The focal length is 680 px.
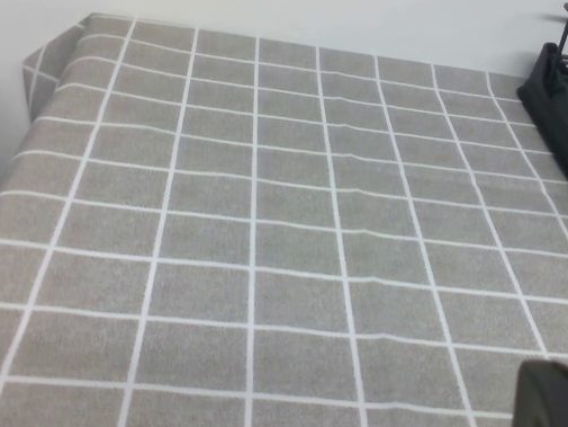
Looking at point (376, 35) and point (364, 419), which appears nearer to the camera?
point (364, 419)

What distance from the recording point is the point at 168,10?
57.0 centimetres

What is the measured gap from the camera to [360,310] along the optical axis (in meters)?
0.337

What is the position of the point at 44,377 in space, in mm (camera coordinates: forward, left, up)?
(277, 97, -67)

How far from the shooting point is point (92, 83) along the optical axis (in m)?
0.478

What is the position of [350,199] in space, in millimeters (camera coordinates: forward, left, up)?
(413, -40, 8)

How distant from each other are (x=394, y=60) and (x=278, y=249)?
0.974ft

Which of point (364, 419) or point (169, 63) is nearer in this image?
point (364, 419)

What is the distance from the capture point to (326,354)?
0.310 m

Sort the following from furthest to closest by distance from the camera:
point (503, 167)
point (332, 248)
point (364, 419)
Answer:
1. point (503, 167)
2. point (332, 248)
3. point (364, 419)

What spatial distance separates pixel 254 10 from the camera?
0.574m

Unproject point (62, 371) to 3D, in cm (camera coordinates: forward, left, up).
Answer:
(28.1, 9.1, -6.5)

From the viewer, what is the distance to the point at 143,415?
0.885 feet

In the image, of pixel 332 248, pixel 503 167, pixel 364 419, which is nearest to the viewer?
pixel 364 419

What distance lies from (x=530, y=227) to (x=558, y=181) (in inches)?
2.78

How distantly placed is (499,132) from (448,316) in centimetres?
22.4

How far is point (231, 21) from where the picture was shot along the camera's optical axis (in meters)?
0.578

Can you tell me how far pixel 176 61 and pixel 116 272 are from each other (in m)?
0.242

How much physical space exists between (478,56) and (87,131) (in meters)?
0.354

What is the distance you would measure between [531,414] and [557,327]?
0.899 ft

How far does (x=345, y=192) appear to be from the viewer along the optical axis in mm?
419

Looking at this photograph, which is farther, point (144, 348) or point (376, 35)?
point (376, 35)

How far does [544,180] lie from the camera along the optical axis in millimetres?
470
